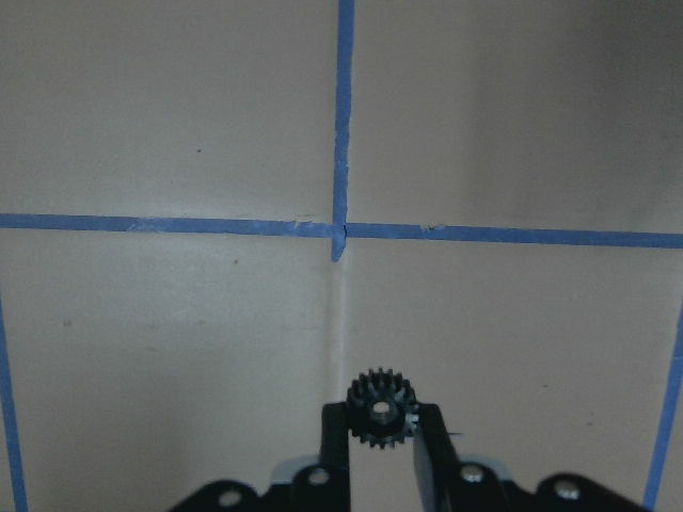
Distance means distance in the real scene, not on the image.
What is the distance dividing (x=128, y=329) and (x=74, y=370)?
0.177 ft

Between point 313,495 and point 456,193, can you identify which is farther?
point 456,193

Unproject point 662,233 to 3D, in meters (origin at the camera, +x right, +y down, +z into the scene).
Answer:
(0.214, -0.013, 0.334)

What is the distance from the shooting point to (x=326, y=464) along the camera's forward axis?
4.70 inches

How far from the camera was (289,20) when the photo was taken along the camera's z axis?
0.305 m

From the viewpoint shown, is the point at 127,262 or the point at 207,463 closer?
the point at 127,262

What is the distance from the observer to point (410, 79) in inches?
12.29

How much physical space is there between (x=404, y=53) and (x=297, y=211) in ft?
0.399

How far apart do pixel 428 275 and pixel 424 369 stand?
7.0 cm

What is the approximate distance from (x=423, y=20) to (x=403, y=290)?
174mm

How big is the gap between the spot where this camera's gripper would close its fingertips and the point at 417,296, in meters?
0.190

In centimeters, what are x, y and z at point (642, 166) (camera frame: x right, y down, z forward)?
(19.5, -5.7, 32.4)

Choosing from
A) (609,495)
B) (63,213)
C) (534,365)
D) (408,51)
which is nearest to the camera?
(609,495)

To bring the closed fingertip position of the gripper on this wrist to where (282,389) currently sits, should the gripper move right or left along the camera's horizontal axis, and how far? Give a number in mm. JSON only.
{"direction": "left", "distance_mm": 59}

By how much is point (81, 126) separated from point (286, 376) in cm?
21.8

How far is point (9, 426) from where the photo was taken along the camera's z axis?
368mm

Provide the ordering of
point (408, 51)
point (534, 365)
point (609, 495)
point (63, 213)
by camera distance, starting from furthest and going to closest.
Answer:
point (534, 365), point (63, 213), point (408, 51), point (609, 495)

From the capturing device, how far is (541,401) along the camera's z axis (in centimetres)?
36.2

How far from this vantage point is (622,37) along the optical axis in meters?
0.307

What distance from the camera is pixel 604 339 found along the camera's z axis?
13.81 inches

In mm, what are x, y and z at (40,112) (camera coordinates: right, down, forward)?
(-199, -91, 317)

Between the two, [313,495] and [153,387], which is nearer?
[313,495]

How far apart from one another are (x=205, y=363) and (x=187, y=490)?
108mm

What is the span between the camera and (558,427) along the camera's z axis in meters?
0.366

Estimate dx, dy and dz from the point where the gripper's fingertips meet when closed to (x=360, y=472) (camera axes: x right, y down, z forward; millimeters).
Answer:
(-1, 107, 215)

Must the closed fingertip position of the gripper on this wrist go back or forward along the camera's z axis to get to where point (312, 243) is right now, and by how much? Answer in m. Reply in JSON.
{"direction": "forward", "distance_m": 0.176}

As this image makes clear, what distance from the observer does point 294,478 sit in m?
0.114
